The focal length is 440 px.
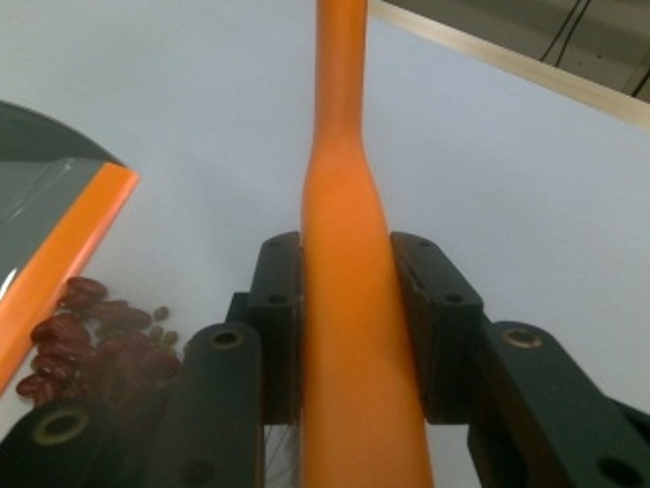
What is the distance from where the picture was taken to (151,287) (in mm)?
172

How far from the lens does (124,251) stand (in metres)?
0.183

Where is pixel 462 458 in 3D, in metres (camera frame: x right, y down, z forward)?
(0.041, 0.064, 0.134)

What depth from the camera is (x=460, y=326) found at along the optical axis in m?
0.076

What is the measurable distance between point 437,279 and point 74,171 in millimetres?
197

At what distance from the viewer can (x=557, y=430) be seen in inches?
2.03

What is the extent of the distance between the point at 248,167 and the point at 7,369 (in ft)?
0.450

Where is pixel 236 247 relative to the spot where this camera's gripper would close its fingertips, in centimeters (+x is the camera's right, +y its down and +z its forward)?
(-4.3, -0.5, 7.9)

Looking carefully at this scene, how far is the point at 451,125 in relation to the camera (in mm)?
284

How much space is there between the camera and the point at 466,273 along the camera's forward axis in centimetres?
19.9

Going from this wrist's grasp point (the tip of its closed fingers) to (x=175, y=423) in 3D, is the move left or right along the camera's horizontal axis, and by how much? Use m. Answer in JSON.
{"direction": "left", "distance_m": 0.022}

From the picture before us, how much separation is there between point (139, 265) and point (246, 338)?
0.126 meters

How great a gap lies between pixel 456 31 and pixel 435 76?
15.8 cm

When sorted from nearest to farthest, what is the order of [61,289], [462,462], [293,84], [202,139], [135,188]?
1. [462,462]
2. [61,289]
3. [135,188]
4. [202,139]
5. [293,84]

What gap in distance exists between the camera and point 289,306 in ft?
0.253

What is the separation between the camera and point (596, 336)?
18.5cm

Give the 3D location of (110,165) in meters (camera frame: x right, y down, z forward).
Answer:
(-0.108, -0.039, 0.217)

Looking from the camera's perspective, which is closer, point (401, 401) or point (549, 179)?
point (401, 401)

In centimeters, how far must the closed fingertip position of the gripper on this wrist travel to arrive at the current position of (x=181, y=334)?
7.9

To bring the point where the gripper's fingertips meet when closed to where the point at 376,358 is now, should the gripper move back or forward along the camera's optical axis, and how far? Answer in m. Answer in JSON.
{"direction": "back", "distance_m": 0.033}

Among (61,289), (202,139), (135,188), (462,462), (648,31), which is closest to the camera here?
(462,462)

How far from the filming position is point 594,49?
1.202 meters

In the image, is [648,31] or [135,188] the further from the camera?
[648,31]

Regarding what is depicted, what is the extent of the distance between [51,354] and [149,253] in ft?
0.180

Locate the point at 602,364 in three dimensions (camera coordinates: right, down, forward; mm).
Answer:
(108, 47, 175)

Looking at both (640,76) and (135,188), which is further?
(640,76)
